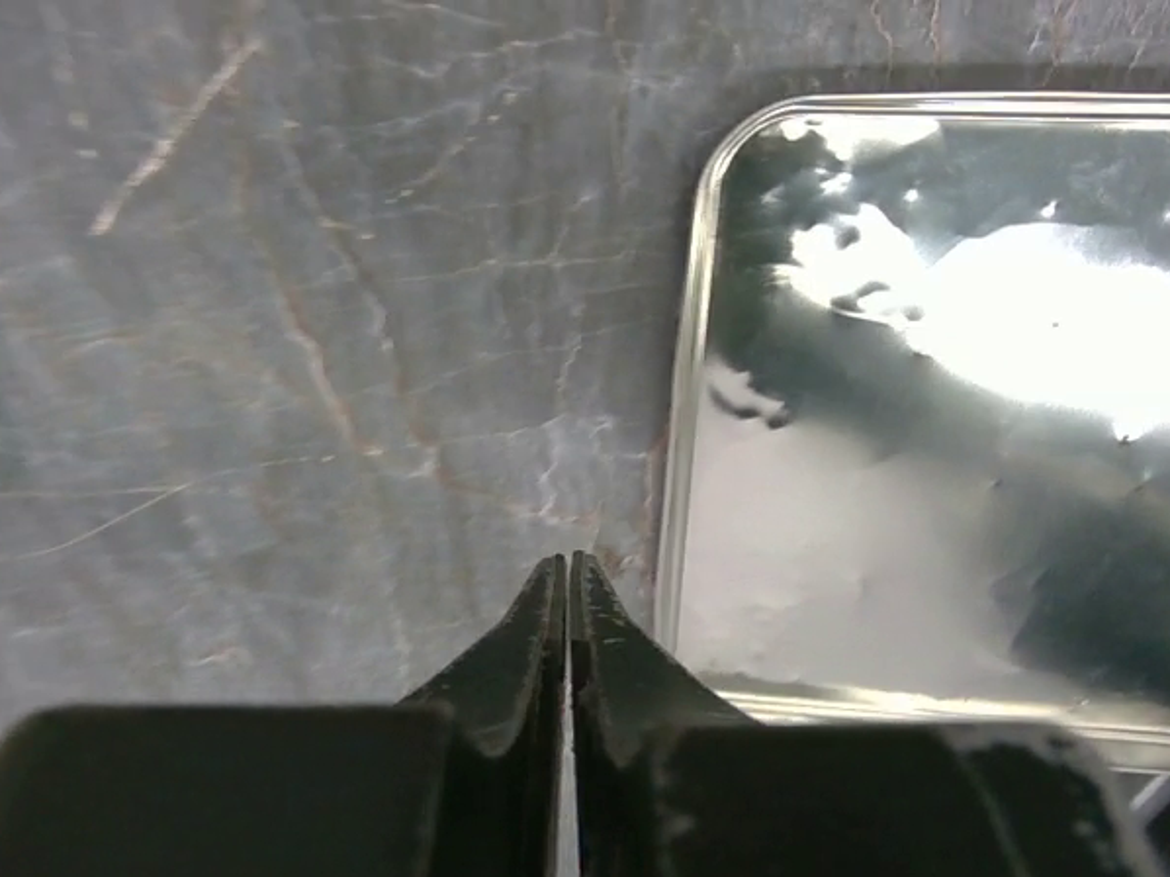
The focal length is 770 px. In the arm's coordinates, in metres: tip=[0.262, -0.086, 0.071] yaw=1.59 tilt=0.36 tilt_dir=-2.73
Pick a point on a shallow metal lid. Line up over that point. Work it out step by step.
Shallow metal lid: pixel (928, 480)
Where the gripper would land: (604, 419)
Error right in the image ≈ 0.086 m
Error up in the image ≈ -0.014 m
Image right, in the arm's axes = (cos(yaw), sin(yaw)) = (cos(1.59), sin(1.59)) = (-0.019, 1.000)
Image up, in the arm's axes = (-sin(yaw), cos(yaw)) = (-1.000, -0.019)
Move = error right × image right + error up × image up = 0.086 × (-0.019, 1.000) + (-0.014) × (-1.000, -0.019) = (0.012, 0.086) m
New position = tip + move = (0.262, -0.086) + (0.012, 0.086) = (0.274, 0.000) m
Distance to move = √(0.012² + 0.086²) = 0.087 m
Already lined up (within 0.02 m)? 0.087 ≥ 0.02, so no
